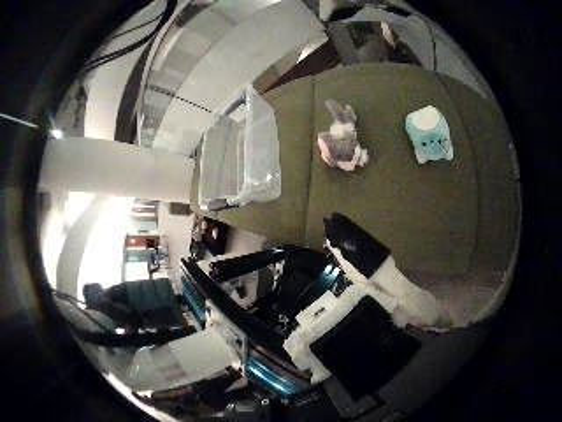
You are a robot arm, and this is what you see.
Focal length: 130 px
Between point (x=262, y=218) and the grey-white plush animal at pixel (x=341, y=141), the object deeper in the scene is point (x=262, y=218).
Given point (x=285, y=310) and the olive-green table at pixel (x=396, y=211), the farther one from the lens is point (x=285, y=310).
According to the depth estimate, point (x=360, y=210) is 32 cm from the camera.
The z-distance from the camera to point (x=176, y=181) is 116 cm.
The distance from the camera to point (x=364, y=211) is 31 cm.
